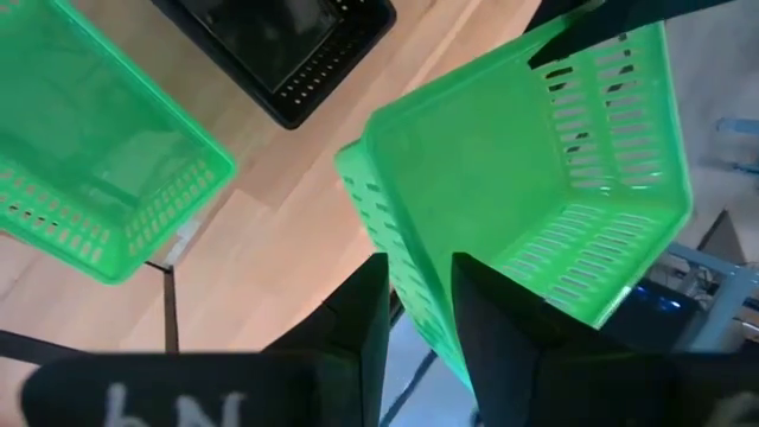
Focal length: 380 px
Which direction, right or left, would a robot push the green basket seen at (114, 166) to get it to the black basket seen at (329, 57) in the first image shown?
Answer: right
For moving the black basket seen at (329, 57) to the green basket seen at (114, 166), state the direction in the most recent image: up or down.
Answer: down
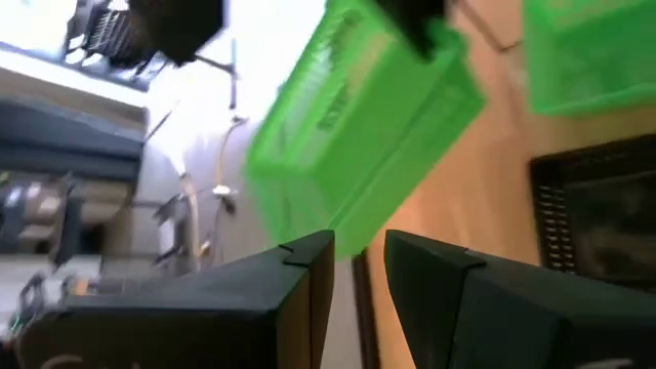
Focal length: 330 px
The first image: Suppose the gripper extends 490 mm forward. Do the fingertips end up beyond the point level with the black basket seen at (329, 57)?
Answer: yes
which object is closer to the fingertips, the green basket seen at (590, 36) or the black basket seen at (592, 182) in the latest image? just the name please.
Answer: the black basket
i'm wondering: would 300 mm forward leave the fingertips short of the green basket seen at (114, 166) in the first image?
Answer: no
